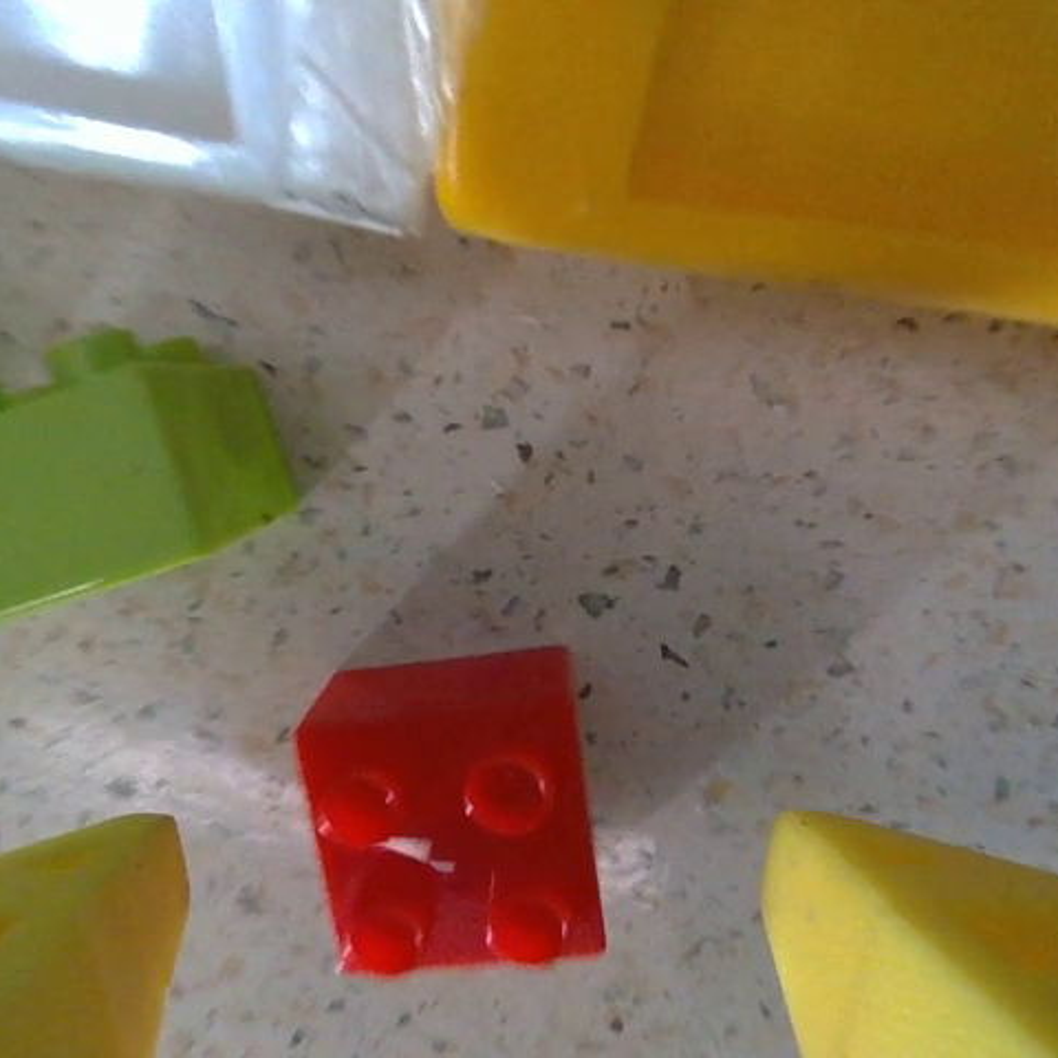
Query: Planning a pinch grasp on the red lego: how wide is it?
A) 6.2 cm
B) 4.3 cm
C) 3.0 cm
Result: C
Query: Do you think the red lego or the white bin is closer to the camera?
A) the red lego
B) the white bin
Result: B
